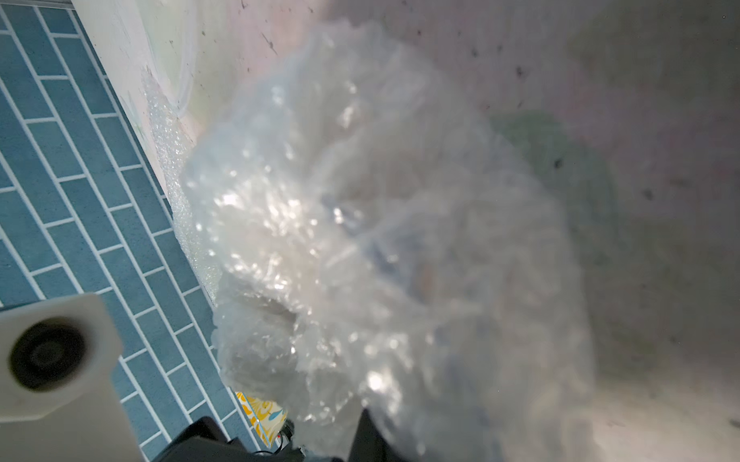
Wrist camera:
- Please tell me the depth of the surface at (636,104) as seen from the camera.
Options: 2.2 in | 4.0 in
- 2.2 in
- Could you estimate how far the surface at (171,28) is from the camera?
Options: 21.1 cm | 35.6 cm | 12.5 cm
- 21.1 cm
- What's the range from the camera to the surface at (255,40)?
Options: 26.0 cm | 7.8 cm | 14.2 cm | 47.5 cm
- 14.2 cm
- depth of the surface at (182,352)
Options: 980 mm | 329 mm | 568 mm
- 568 mm
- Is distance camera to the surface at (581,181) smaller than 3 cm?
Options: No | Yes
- No
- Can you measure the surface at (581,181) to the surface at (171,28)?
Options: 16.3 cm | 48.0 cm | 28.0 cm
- 28.0 cm
